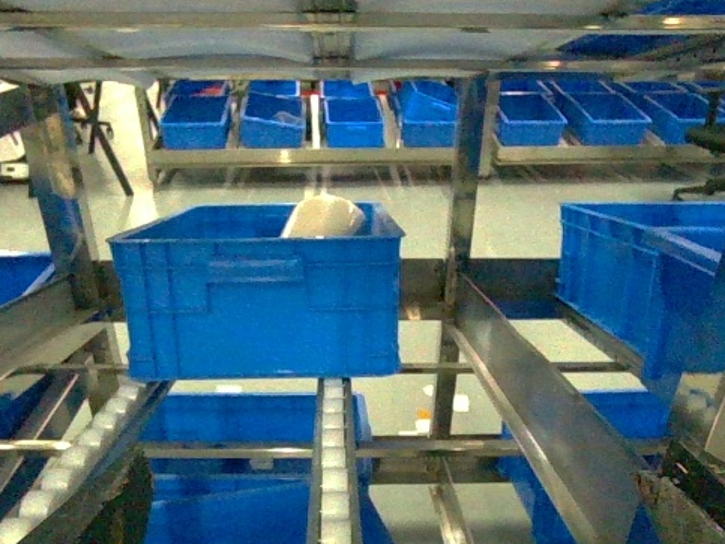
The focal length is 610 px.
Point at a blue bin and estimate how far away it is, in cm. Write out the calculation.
Location: (227, 298)
Edge pixels: (123, 293), (397, 289)
Apparent size = sqrt((397 - 123)^2 + (293 - 289)^2) = 274 px
True size: about 30.0 cm
Distance from the camera = focal length * true size / apparent size = 610 * 30.0 / 274 = 66.8 cm
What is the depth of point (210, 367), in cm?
68.1
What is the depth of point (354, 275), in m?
0.656
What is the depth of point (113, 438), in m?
0.589
